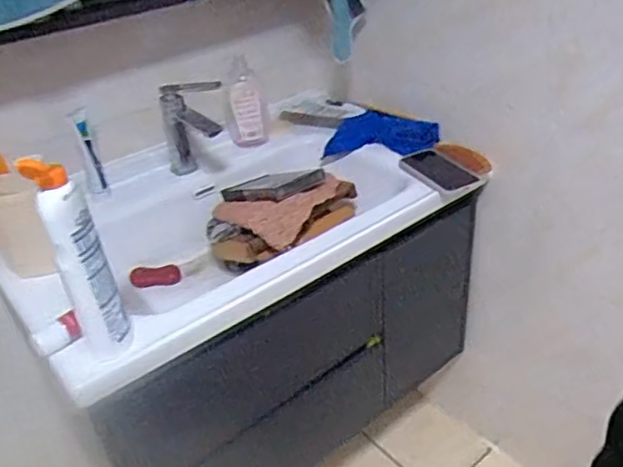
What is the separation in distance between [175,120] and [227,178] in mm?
165

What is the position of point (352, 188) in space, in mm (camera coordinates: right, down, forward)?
(80, -88, 1160)

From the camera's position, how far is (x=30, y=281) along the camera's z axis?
36.73 inches

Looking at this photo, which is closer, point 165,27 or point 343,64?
point 165,27

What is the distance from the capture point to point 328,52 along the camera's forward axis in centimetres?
135.9

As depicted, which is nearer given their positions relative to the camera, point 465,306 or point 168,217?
point 168,217

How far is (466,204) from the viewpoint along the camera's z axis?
45.02 inches

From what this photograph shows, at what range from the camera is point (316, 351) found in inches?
41.47

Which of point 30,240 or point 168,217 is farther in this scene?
point 168,217

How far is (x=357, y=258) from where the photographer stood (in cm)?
97.4

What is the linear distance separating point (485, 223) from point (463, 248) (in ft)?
0.285

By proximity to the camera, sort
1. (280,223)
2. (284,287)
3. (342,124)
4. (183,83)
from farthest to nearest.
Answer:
(342,124)
(183,83)
(280,223)
(284,287)

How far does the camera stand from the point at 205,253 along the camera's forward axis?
1190mm

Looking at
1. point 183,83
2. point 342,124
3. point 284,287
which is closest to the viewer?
point 284,287

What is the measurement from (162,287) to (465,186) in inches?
23.11

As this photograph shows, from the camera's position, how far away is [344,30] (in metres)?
1.324

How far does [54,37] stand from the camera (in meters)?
0.900

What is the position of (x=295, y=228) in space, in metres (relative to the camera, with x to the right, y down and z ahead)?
(-0.027, -0.009, 1.025)

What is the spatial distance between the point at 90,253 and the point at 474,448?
1.139 metres

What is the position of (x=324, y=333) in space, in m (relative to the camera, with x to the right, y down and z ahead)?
(0.024, 0.179, 1.047)

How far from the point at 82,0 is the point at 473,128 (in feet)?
2.262

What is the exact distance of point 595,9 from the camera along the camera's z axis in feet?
2.737

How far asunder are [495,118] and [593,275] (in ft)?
1.059
